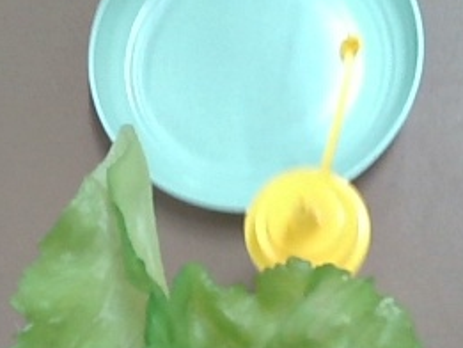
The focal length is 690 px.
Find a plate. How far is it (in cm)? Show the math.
Position in the image: (226, 18)
Endpoints: (92, 97), (415, 1)
Apparent size = √((415 − 92)² + (97 − 1)²) = 337 px
Physical size ≈ 19.7 cm
Depth = focal length × physical size / apparent size = 690 × 19.7 / 337 = 40.3 cm
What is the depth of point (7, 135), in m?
0.433
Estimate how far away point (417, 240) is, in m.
0.384
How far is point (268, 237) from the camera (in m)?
0.247
